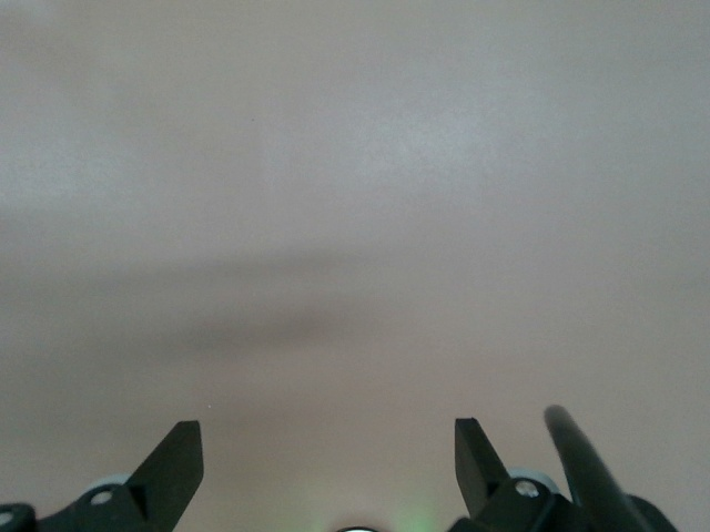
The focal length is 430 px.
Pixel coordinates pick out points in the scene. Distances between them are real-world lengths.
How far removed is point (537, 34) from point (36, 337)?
863 millimetres

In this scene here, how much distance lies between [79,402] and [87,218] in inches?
11.64

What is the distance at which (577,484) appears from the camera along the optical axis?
20.7 cm

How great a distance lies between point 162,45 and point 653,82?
68.4 centimetres

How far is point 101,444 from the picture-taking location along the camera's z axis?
69.0cm

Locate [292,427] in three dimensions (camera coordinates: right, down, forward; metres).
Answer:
(-0.105, 0.255, 0.685)

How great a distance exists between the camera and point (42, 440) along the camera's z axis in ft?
2.260

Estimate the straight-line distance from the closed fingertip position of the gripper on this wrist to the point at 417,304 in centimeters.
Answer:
49.7

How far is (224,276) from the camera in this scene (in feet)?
2.116

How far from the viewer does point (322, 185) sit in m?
0.621

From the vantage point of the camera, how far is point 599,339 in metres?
0.656

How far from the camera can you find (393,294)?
0.648m

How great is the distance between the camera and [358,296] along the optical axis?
25.55 inches

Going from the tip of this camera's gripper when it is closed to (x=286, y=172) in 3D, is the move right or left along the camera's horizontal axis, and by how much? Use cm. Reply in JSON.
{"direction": "left", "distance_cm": 9.1}

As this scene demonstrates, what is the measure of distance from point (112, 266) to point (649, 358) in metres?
0.835

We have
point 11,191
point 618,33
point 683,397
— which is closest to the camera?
point 618,33

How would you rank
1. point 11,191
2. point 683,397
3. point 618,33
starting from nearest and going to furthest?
point 618,33, point 11,191, point 683,397

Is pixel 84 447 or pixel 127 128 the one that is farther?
pixel 84 447

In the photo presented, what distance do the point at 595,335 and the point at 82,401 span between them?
811 mm

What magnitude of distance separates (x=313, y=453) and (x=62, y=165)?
57.9 centimetres

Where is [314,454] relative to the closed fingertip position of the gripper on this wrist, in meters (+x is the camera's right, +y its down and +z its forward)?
(-0.059, 0.244, 0.529)

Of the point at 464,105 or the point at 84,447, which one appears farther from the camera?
the point at 84,447

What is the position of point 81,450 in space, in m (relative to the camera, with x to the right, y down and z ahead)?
(-0.450, 0.298, 0.692)

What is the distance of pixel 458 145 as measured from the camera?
0.610 m

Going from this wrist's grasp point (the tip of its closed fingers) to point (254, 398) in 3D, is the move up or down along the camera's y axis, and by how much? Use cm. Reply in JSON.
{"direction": "down", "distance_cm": 14.7}

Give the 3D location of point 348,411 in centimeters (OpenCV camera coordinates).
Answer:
(-1.4, 22.9, 68.0)
